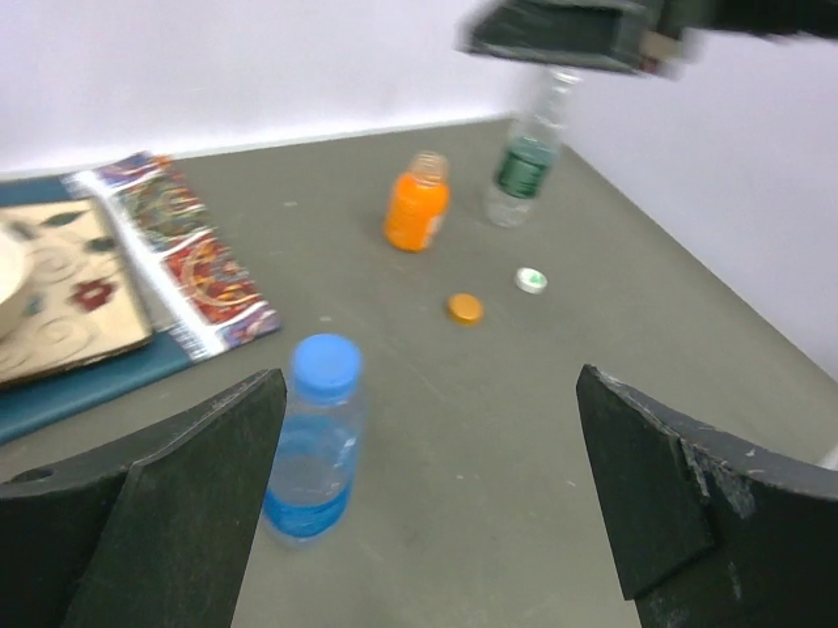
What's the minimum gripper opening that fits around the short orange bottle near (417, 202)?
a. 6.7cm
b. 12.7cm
a

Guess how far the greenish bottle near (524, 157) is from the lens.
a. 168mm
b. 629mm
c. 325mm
b

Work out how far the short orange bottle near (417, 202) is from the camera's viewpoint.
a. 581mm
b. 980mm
a

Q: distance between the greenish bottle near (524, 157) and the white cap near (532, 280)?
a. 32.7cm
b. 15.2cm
b

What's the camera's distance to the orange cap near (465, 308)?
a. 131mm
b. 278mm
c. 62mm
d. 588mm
d

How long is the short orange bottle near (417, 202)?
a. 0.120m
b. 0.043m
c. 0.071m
a

